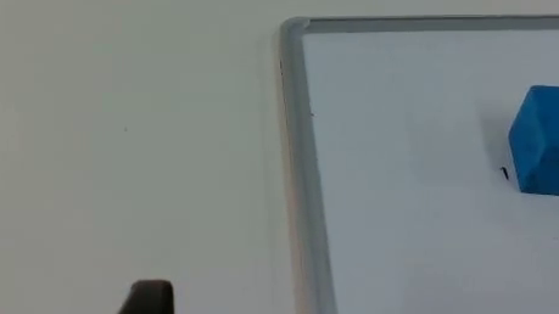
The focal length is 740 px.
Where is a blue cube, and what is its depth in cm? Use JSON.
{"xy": [546, 139], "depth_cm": 44.5}
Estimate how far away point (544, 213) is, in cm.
47.2
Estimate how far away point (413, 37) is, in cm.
57.4
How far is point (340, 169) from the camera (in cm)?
49.4
